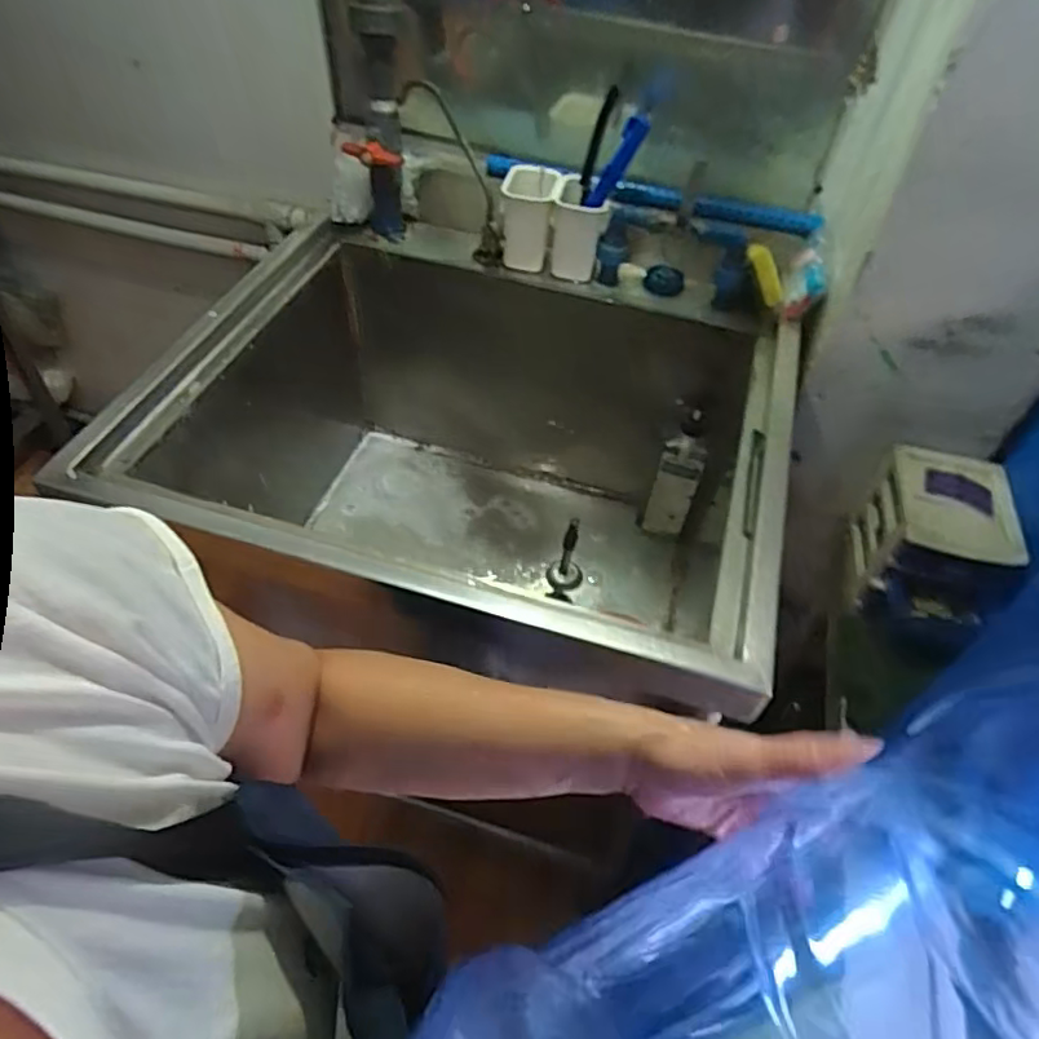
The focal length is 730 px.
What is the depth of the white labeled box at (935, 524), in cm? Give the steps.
Endpoints: (845, 552), (1028, 552)
True size ≈ 23.9 cm
Apparent size = 1028 - 845 = 183 px
Distance = focal length * true size / apparent size = 730 * 23.9 / 183 = 95.3 cm
